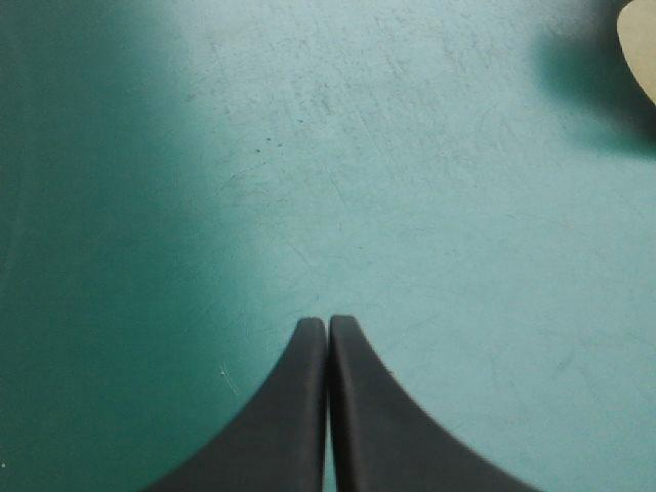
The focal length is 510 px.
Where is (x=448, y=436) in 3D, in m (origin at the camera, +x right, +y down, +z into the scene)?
(0.017, 0.030, 0.071)

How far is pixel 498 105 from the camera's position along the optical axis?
15.52 inches

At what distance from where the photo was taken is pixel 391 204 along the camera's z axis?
13.50 inches

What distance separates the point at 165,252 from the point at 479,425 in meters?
0.207

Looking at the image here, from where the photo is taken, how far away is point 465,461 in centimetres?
6.4

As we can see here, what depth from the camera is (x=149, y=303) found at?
0.300 meters

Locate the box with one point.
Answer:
(640, 41)

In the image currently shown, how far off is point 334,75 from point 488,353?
246 millimetres

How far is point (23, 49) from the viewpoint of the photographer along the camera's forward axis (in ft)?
1.377

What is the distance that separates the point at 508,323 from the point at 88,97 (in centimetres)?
34.2

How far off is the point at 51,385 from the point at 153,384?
0.173 feet

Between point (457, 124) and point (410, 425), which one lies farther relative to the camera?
point (457, 124)

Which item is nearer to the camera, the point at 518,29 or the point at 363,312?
the point at 363,312

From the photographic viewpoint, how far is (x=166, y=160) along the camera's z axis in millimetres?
363

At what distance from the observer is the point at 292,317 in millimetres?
297

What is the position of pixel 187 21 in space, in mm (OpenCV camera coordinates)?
(-120, -176, 449)

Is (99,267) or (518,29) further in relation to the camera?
(518,29)

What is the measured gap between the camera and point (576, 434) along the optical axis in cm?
26.3
